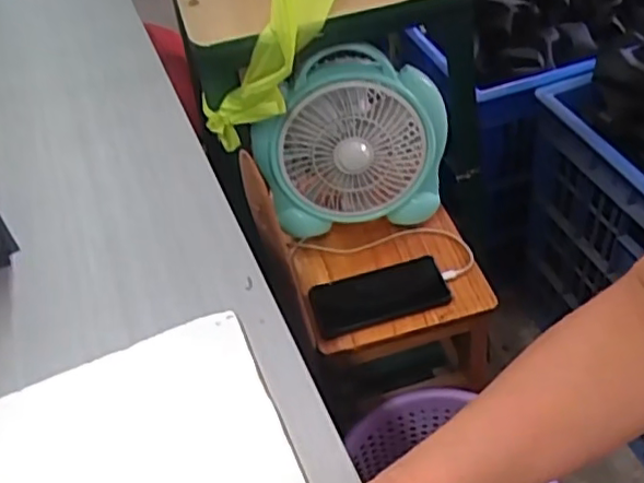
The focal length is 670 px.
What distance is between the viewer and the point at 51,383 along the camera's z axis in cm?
41.7

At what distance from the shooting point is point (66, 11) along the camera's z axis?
0.808 meters

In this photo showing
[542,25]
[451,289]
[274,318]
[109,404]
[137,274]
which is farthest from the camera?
[542,25]

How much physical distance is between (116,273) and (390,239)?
0.458 metres

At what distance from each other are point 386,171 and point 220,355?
0.477 m

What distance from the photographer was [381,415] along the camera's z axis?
0.884 meters

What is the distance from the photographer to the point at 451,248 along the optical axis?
0.867 metres

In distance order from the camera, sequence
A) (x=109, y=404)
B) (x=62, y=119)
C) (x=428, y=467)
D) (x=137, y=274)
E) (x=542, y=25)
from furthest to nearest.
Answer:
(x=542, y=25)
(x=62, y=119)
(x=137, y=274)
(x=109, y=404)
(x=428, y=467)

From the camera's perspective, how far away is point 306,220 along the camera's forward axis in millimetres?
890

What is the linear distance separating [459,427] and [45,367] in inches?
10.47

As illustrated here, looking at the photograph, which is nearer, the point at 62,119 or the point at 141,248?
the point at 141,248

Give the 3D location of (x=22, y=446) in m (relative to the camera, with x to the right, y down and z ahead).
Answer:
(-0.166, 0.114, 0.389)

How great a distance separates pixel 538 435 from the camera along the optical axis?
0.326 metres

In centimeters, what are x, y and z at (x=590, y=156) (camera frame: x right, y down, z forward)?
(37.3, -11.7, 90.3)

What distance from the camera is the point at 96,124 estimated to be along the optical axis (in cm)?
61.8

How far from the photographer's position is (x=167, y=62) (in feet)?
4.754

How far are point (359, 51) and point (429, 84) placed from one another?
0.309ft

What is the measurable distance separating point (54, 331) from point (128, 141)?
0.194 metres

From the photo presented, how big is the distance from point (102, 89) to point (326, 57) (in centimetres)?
27.4

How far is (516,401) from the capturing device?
0.330m

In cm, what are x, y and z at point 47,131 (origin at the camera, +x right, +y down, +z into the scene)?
(-24.6, -9.9, 62.2)

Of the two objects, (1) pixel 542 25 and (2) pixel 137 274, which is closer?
(2) pixel 137 274

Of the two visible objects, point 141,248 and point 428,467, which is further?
point 141,248
